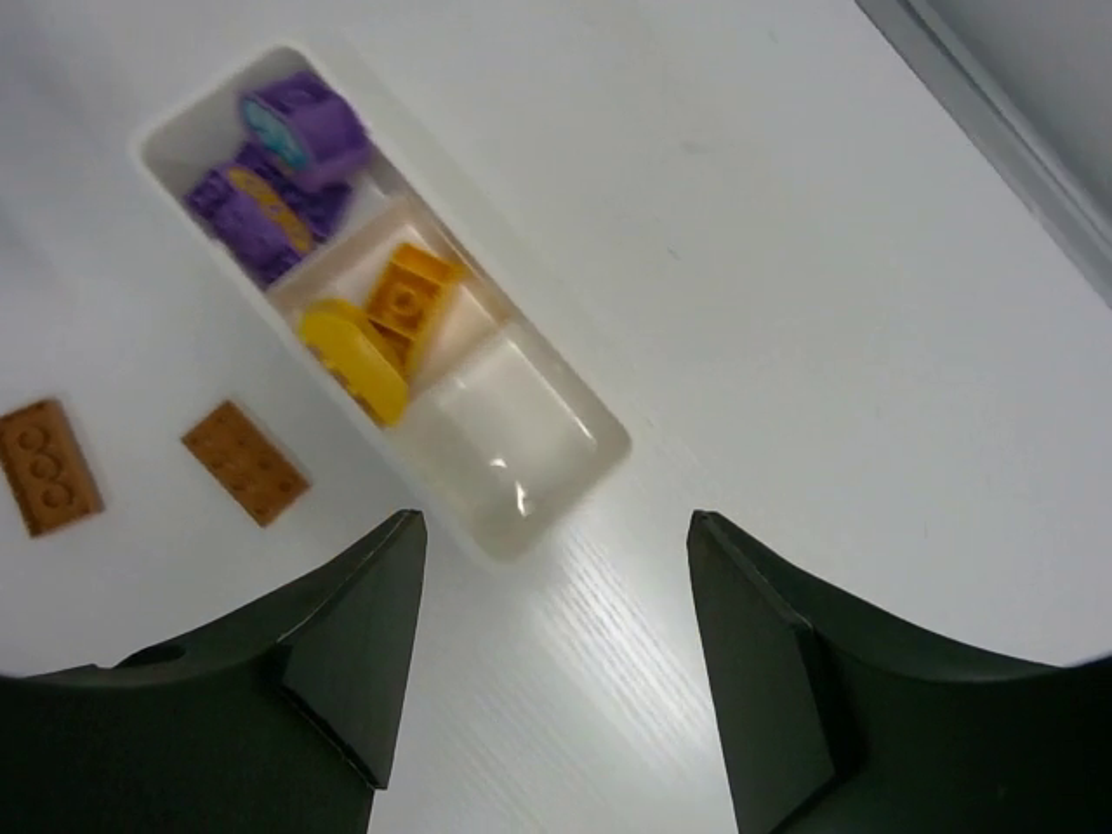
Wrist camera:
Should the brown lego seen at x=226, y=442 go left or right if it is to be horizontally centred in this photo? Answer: Right
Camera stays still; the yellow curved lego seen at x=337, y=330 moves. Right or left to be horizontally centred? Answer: Right
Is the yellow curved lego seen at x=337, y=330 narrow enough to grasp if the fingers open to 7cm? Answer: Yep
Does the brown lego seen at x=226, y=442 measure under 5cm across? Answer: Yep
